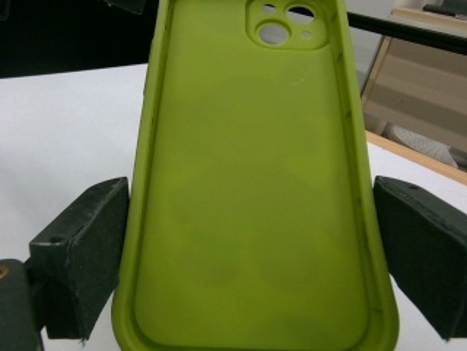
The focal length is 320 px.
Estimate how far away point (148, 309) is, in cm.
8.1
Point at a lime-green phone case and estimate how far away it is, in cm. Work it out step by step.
Location: (254, 274)
Opposite edges: (134, 175), (368, 175)
Size in the image = 368 - 134 = 234 px
Actual size ≈ 6.5 cm
Depth = focal length × actual size / size in the image = 320 × 6.5 / 234 = 8.9 cm
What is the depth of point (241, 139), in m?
0.10
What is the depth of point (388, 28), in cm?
97.5
